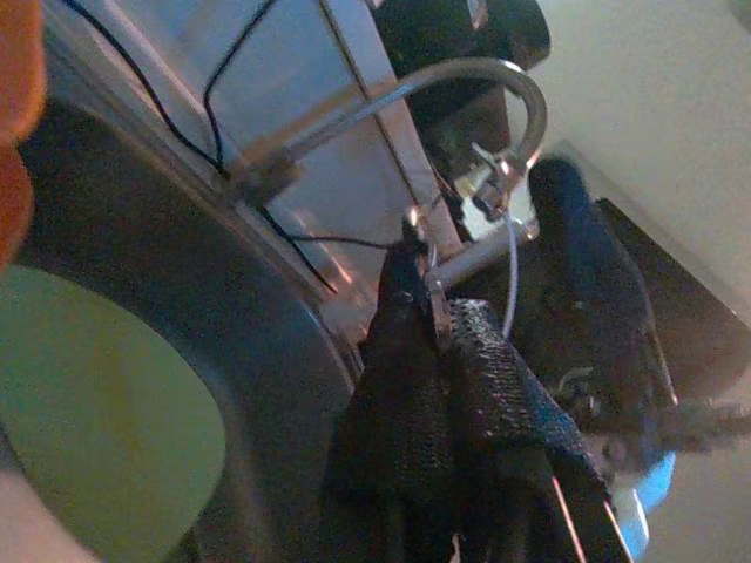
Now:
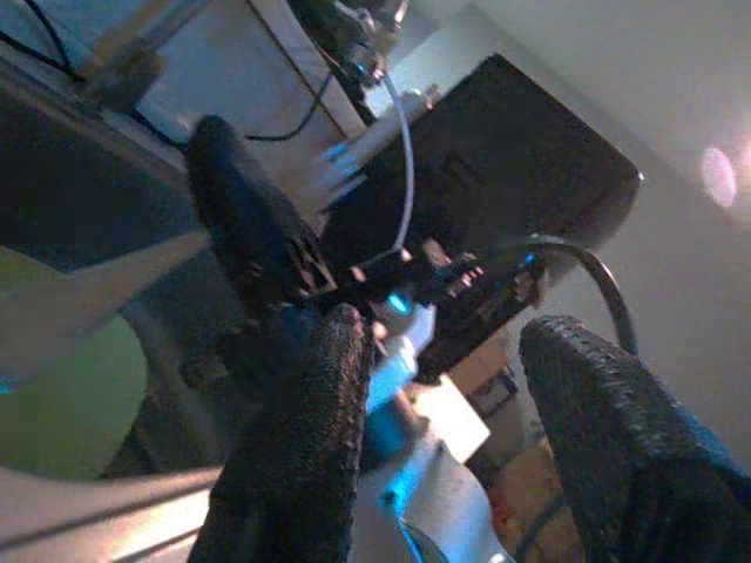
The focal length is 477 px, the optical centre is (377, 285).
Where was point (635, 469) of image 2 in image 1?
on the gripper
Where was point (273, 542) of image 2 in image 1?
on the gripper
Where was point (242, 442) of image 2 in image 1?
on the gripper
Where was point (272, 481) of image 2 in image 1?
on the gripper
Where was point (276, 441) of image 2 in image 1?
on the gripper
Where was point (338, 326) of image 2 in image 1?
on the gripper
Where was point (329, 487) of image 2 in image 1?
on the gripper
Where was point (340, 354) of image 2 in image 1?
on the gripper
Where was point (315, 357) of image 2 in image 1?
on the gripper
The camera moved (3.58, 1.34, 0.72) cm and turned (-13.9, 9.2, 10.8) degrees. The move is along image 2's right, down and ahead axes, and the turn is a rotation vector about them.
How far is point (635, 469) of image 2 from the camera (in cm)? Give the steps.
Match in image 1: it moves with the camera, so can't triangulate
Depth ≈ 6.2 cm
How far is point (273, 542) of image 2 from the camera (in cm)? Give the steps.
Match in image 1: it moves with the camera, so can't triangulate
Depth ≈ 5.7 cm
